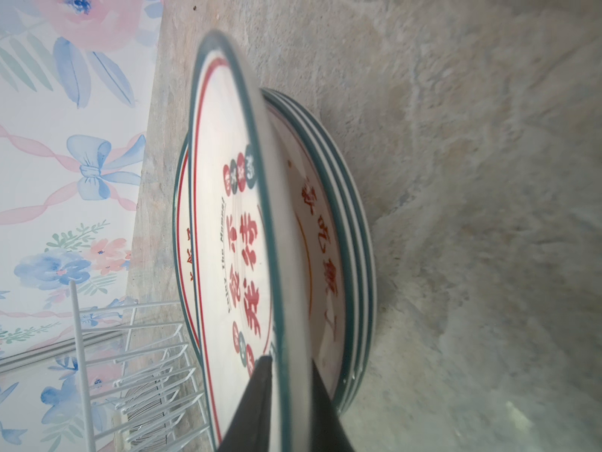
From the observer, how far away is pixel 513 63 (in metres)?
0.085

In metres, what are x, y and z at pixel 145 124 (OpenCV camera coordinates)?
(-0.279, -0.170, 0.434)

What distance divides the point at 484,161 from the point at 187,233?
0.194m

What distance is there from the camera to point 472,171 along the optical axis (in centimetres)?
9.5

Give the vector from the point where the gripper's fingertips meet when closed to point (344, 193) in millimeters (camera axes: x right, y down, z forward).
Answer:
(23, -61, -1)

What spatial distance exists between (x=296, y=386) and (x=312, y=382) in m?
0.019

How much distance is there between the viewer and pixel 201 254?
0.196 metres

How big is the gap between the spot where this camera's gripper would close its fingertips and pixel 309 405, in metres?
0.029

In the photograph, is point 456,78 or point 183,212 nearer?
point 456,78

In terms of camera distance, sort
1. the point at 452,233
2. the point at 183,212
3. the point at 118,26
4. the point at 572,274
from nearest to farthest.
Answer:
the point at 572,274 < the point at 452,233 < the point at 183,212 < the point at 118,26

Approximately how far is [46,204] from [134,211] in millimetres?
149

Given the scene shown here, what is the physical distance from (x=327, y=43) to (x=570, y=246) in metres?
0.128

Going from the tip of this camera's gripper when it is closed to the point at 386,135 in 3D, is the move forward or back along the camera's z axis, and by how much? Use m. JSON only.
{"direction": "forward", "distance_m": 0.022}

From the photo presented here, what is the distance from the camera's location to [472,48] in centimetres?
9.2

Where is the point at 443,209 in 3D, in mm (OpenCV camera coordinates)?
(55, -6, 102)

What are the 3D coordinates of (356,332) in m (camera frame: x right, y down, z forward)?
(0.019, 0.035, 0.091)

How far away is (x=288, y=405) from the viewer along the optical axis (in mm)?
60

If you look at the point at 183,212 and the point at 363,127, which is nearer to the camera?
the point at 363,127

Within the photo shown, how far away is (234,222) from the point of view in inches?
5.77

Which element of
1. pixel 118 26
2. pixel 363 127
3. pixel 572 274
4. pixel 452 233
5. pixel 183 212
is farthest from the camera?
pixel 118 26

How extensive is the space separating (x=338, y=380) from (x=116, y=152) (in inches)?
20.79

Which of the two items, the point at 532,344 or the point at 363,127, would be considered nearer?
the point at 532,344

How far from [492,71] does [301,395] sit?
0.364ft

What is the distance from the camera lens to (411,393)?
11.8 cm

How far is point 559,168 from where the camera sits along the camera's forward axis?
0.080 metres

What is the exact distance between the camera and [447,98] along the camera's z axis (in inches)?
3.87

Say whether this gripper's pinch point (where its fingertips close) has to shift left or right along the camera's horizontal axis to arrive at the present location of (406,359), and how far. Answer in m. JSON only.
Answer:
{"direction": "right", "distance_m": 0.055}
